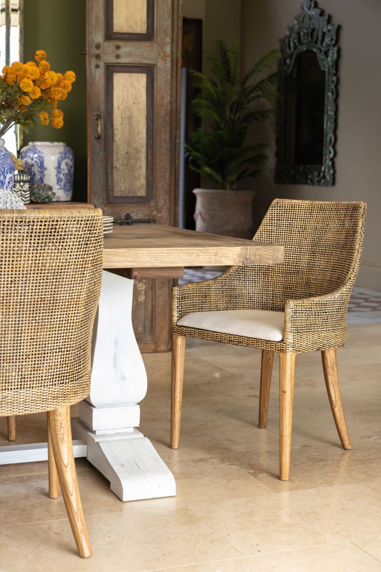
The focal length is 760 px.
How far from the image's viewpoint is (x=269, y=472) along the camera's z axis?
2.50 metres

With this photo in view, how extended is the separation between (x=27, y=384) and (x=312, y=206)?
1.50 metres

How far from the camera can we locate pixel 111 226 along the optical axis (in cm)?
241

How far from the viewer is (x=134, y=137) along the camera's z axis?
13.5 ft

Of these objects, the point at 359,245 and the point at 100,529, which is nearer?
the point at 100,529

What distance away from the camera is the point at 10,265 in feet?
5.33

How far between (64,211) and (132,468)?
987 millimetres

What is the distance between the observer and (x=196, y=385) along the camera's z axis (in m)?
3.60

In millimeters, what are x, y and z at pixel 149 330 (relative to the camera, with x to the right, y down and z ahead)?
(-228, 247, 4281)

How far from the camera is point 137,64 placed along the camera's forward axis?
13.3 ft

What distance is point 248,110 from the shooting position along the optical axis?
28.6ft

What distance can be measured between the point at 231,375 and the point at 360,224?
1360mm

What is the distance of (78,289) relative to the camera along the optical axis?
1724 millimetres

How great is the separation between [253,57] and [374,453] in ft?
22.2

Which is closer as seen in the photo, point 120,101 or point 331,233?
point 331,233

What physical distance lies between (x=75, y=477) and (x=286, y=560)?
0.56 meters

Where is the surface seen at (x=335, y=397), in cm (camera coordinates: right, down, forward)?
(51, 39, 268)

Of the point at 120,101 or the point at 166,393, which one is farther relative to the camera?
the point at 120,101

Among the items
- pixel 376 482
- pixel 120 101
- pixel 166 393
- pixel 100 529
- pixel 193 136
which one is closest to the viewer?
pixel 100 529

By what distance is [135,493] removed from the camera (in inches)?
88.5

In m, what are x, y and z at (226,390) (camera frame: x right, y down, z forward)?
(0.17, 0.48, 3.51)

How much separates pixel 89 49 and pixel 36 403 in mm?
2669

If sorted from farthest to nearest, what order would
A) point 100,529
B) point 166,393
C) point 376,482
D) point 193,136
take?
point 193,136
point 166,393
point 376,482
point 100,529
